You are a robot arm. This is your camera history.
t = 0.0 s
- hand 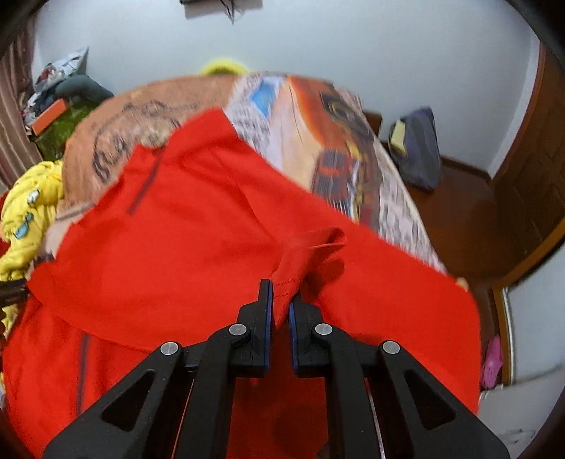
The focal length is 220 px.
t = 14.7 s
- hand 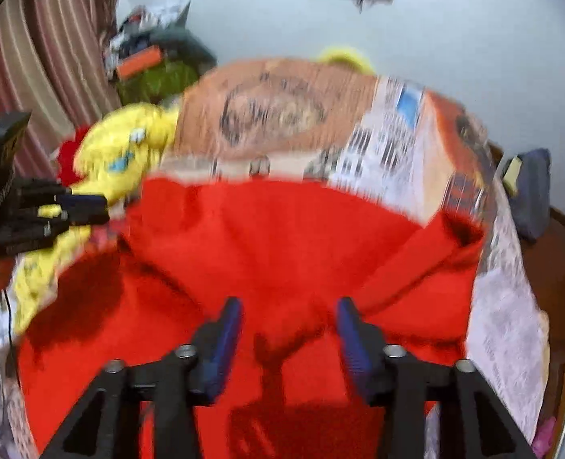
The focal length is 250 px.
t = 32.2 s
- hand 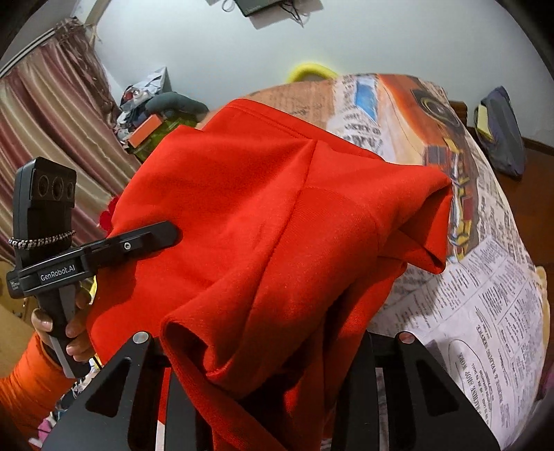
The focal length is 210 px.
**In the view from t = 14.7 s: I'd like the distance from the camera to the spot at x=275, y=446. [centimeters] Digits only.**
13.0

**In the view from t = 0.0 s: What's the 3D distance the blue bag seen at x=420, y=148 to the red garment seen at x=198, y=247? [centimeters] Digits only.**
126.3

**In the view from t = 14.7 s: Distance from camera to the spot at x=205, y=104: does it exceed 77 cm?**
no

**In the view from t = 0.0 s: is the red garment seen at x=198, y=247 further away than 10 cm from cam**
yes

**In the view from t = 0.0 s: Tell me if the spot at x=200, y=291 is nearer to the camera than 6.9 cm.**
no

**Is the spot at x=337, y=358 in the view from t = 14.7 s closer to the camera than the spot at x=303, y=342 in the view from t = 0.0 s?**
no

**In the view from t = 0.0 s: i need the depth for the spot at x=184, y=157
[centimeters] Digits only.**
27.7

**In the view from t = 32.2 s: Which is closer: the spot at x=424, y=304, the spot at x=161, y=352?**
spot at x=161, y=352

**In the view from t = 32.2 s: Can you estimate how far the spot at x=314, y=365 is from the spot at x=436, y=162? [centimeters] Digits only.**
39.1

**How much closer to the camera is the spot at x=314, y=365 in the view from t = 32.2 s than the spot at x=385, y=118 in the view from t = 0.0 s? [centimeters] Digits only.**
104.5

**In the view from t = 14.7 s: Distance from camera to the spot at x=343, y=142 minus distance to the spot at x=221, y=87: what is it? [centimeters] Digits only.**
-12.5

